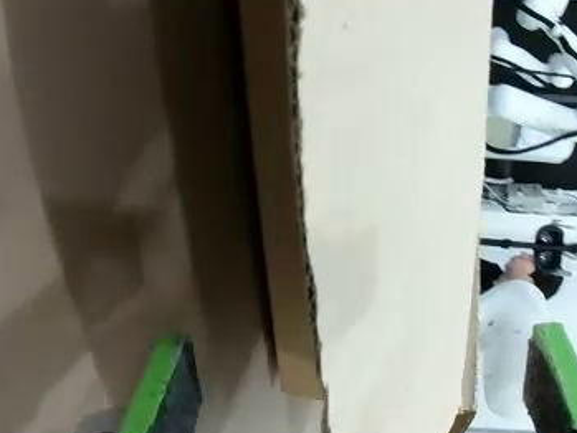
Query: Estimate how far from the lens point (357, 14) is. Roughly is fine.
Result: About 0.11 meters
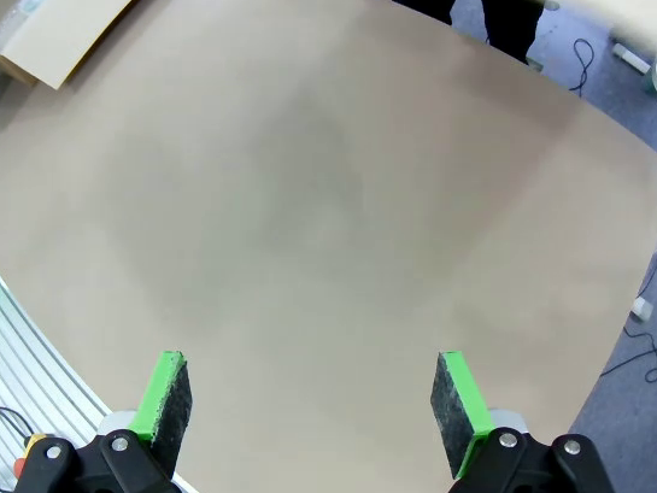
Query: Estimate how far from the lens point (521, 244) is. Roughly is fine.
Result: About 0.41 meters
